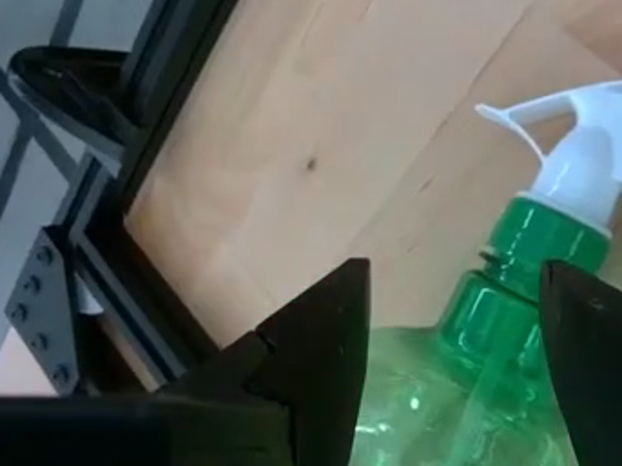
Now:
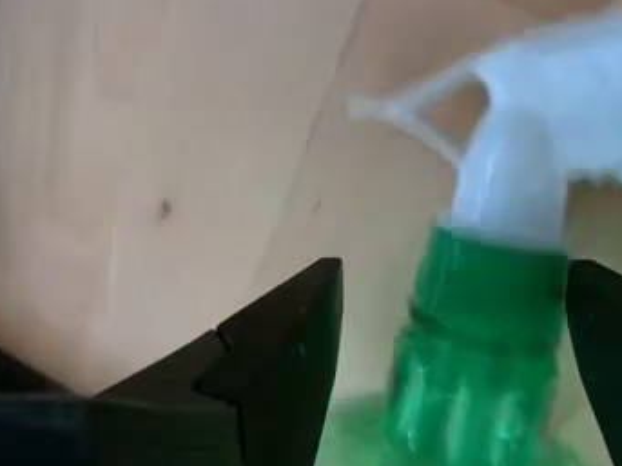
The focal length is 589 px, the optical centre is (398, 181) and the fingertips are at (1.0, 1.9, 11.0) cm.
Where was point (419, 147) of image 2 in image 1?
[518, 151]
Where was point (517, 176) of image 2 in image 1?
[584, 175]
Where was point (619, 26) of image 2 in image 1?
out of view
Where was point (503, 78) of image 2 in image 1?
[589, 106]
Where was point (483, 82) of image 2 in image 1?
[574, 106]
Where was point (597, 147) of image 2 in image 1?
out of view
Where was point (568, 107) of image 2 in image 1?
out of view
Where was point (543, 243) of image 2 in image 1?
[593, 225]
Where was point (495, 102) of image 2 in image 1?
[580, 121]
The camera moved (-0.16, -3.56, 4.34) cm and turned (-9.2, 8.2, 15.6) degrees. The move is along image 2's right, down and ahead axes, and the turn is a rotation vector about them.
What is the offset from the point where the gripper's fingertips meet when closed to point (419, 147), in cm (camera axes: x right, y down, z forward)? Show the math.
In image 1: (518, 151)
Lens distortion: small
With the camera's turn undone = (518, 151) rotated by (9.2, -8.2, -15.6) degrees = (409, 37)
Parallax in y = 37 - 147 = -110 px
Pixels from centre = 37 - 181 = -144 px
Depth = (focal length · move down - pixels from centre · move ahead) / parallax = (589 · (-3.56) - (-144) · 4.34) / (-110) = (-2096.84 - (-624.96)) / (-110) = -1471.88 / (-110) = 13.4 cm
Right of the camera = (x - centre x) · depth / focal length = (419 - 398) · 13.4 / 589 = 0.5 cm
Down from the camera = (y - centre y) · depth / focal length = (147 - 181) · 13.4 / 589 = -0.8 cm
Offset = (right, down, depth) - fingertips = (0.5, -0.8, 13.4) - (1.0, 1.9, 11.0) = (-0.5, -2.7, 2.4) cm
Is that point where the fingertips would close? no
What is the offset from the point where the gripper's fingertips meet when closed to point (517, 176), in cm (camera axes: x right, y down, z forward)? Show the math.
In image 1: (584, 175)
Lens distortion: small
With the camera's turn undone = (584, 175) rotated by (9.2, -8.2, -15.6) degrees = (477, 44)
Parallax in y = 44 - 176 = -132 px
Pixels from centre = 44 - 181 = -137 px
Depth = (focal length · move down - pixels from centre · move ahead) / parallax = (589 · (-3.56) - (-137) · 4.34) / (-132) = (-2096.84 - (-594.58)) / (-132) = -1502.26 / (-132) = 11.4 cm
Right of the camera = (x - centre x) · depth / focal length = (517 - 398) · 11.4 / 589 = 2.3 cm
Down from the camera = (y - centre y) · depth / focal length = (176 - 181) · 11.4 / 589 = -0.1 cm
Offset = (right, down, depth) - fingertips = (2.3, -0.1, 11.4) - (1.0, 1.9, 11.0) = (1.3, -2.0, 0.4) cm
Is that point where the fingertips would close? maybe
